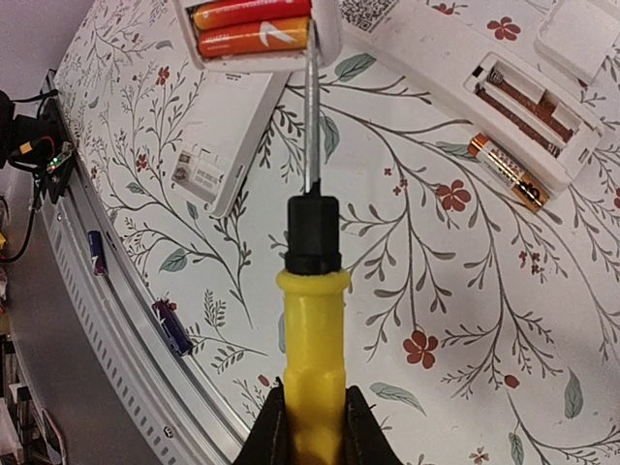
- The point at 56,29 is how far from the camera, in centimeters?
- 37.9 cm
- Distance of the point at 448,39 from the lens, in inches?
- 4.9 in
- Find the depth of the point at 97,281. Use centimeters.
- 27.0 cm
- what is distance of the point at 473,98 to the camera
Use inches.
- 4.7 in
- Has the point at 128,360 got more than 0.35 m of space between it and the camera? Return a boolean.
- False
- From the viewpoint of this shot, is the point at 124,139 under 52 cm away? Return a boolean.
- True
